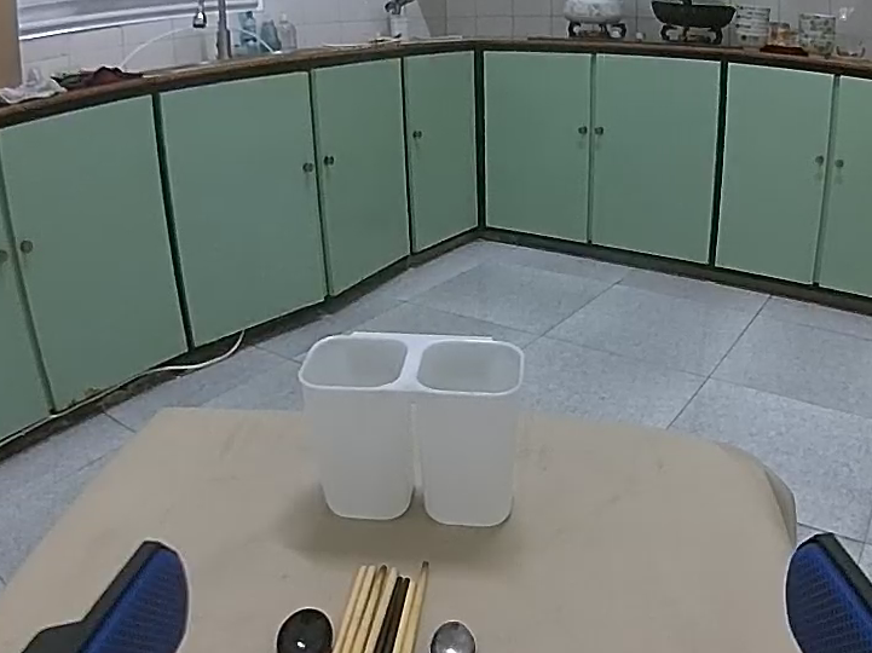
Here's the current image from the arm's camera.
Assess: is the white utensil holder near <390, 399> too wide for a finger spread of 3 inches? True or false? -> true
Could you work out how the light wooden chopstick near <342, 639> must move to reach the white utensil holder near <390, 399>, in terms of the camera's left/right, up/down and forward/back? (Unit: inches) Roughly is fine. Positive means left and down and forward. -> (-1, -6, 2)
